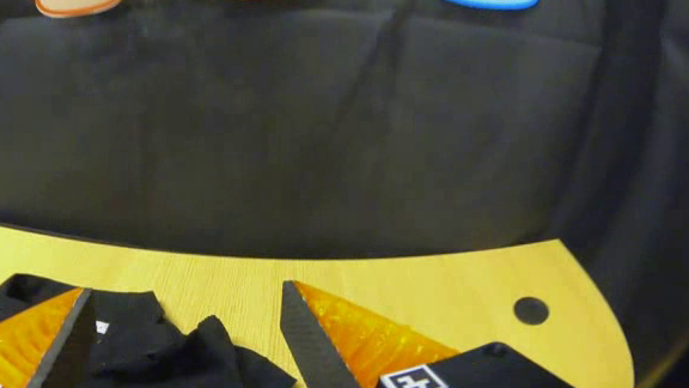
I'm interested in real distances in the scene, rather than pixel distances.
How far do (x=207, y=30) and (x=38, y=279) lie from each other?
1.204ft

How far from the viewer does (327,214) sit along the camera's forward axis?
0.502 meters

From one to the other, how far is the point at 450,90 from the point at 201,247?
389mm

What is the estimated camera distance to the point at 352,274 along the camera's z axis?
0.455 m

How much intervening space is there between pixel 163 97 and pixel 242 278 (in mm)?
250

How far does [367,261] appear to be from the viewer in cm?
49.3

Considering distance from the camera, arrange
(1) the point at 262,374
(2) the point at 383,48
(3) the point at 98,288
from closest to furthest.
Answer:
(1) the point at 262,374
(3) the point at 98,288
(2) the point at 383,48

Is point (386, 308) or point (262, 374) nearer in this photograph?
point (262, 374)

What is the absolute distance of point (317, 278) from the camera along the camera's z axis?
0.441 m

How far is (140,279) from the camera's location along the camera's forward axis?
384 mm

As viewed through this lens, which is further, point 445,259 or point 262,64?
point 445,259

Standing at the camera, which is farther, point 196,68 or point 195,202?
point 195,202

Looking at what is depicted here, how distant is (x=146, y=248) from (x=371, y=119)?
0.350 m

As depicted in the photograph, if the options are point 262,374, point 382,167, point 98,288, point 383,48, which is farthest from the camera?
point 382,167

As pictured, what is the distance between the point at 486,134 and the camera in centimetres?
49.6

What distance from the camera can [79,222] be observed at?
451 mm

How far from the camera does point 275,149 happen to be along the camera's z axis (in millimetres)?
450

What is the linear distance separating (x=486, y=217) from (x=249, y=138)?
1.181ft

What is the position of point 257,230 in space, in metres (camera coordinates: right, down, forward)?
(-0.109, 0.052, 0.496)

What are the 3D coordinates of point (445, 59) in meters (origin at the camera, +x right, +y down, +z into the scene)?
(0.133, -0.171, 0.442)

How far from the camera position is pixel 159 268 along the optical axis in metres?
0.408

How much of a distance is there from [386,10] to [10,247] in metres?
0.575

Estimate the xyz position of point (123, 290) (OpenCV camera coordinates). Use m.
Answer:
(-0.223, 0.123, 0.361)
